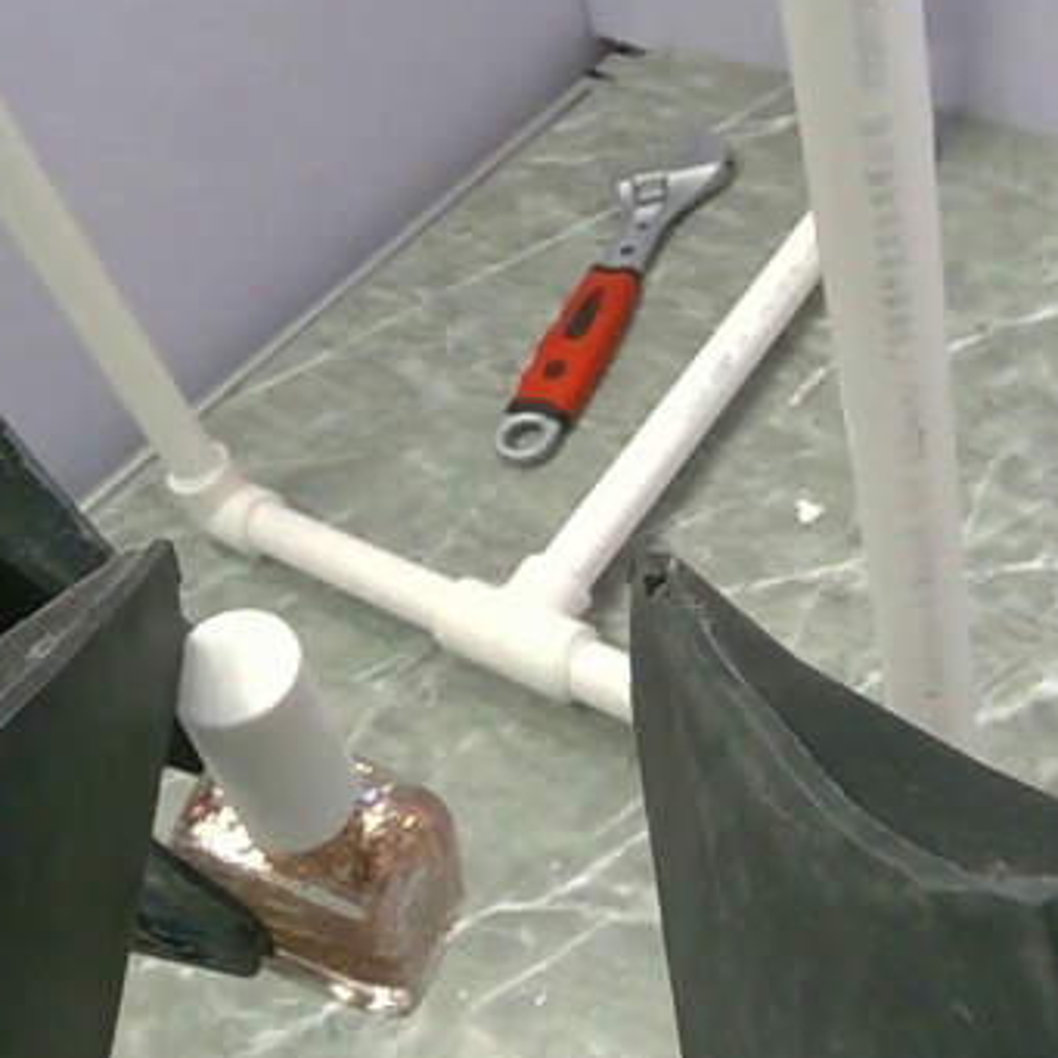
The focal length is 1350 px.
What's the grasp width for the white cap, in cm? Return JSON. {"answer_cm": 1.5}
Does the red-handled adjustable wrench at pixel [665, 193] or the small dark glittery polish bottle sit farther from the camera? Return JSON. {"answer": "red-handled adjustable wrench"}
